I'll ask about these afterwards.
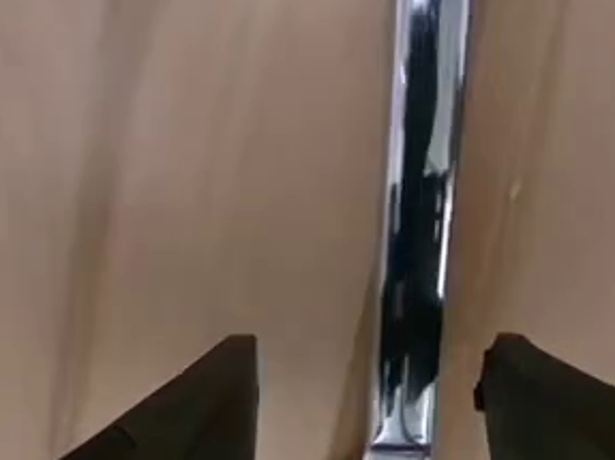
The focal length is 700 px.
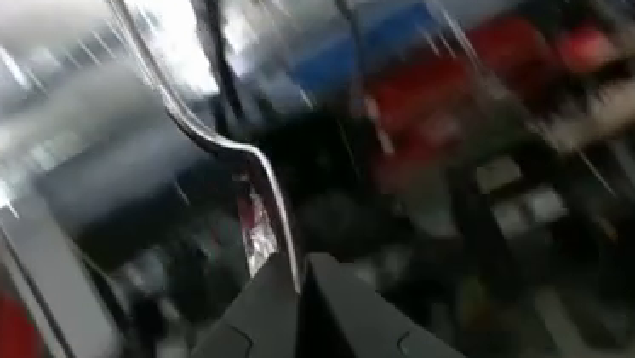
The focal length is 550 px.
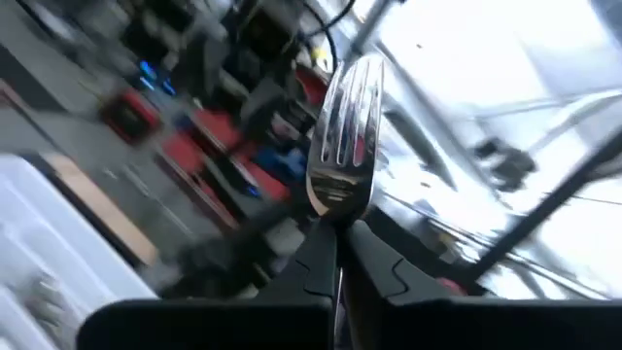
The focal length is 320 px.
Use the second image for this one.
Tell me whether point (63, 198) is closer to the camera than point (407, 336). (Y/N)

N.

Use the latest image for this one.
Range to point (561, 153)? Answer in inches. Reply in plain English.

115.5 in, roughly.

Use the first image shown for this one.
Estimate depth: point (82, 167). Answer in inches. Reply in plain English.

I'd say 4.1 in.

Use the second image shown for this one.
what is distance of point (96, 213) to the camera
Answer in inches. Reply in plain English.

Approximately 114.6 in.

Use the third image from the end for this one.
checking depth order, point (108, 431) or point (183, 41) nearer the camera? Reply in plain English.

Point (108, 431) is closer to the camera.

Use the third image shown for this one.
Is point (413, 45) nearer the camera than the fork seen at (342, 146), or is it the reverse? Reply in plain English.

The fork seen at (342, 146) is closer.

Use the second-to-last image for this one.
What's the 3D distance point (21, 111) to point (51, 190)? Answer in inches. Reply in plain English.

That's roughly 19.2 in.

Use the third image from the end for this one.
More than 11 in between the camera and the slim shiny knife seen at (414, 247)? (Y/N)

N.

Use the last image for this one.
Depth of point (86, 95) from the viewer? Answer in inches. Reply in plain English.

Close to 124.7 in.

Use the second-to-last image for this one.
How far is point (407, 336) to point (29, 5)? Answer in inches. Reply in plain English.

About 128.4 in apart.

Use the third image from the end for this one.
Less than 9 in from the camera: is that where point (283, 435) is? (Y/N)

Y.

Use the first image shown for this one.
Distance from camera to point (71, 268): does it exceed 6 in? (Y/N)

N.

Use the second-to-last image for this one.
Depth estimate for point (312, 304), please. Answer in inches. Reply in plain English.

3.5 in, roughly.

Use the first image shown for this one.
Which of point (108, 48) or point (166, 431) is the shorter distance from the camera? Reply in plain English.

It looks like point (166, 431) is nearer.

